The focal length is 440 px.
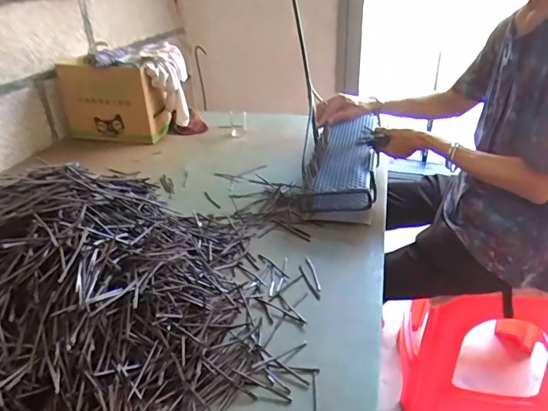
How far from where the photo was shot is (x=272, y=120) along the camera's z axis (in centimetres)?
147.7

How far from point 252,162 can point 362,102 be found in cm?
44.1

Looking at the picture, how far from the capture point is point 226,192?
3.722 feet

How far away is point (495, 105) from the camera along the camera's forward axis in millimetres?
921

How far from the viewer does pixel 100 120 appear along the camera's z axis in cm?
145.8

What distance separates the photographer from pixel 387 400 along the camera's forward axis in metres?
1.34

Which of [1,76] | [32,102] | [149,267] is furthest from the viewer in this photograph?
[32,102]

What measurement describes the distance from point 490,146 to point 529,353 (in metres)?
0.86

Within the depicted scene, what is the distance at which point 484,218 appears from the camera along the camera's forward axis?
94.2 cm

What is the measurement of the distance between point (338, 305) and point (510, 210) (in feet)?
1.48

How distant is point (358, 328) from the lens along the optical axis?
0.68 m

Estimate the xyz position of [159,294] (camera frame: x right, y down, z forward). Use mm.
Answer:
(-167, 129, 640)

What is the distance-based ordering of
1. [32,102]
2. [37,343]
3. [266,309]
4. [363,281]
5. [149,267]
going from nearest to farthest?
1. [37,343]
2. [149,267]
3. [266,309]
4. [363,281]
5. [32,102]

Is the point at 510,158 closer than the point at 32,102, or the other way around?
the point at 510,158

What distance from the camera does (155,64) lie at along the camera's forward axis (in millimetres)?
1350

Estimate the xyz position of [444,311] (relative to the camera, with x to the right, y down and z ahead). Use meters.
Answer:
(0.406, 0.253, 1.044)

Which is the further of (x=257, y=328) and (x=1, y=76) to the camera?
(x=1, y=76)

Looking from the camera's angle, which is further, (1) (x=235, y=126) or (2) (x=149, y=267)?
(1) (x=235, y=126)

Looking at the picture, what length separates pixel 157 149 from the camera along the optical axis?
1375 mm

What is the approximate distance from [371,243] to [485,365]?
0.83 metres

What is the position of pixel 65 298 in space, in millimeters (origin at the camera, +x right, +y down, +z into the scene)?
(-262, 117, 552)

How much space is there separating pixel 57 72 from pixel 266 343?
120.6 centimetres

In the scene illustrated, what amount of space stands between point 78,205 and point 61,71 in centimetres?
93.6
